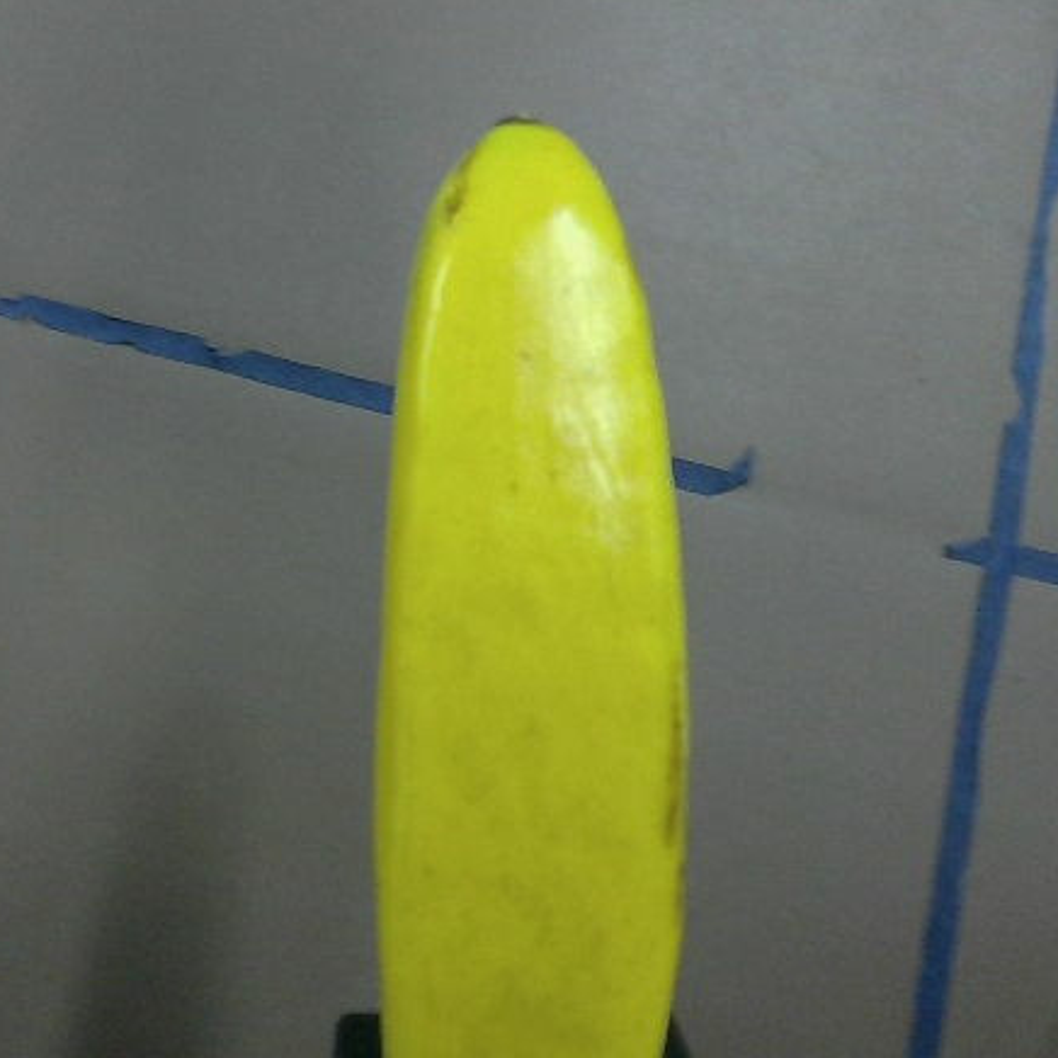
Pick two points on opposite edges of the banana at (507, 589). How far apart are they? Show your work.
Actual size ≈ 3.4 cm
Opposite edges: (384, 589), (680, 589)
Size in the image = 680 - 384 = 296 px
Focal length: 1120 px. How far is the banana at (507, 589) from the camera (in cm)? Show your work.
Depth = focal length × actual size / size in the image = 1120 × 3.4 / 296 = 12.9 cm
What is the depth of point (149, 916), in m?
0.349
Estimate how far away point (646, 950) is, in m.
0.121
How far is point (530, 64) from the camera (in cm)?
40.3
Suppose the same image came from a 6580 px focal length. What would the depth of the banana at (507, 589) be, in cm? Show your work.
Depth = focal length × actual size / size in the image = 6580 × 3.4 / 296 = 75.6 cm
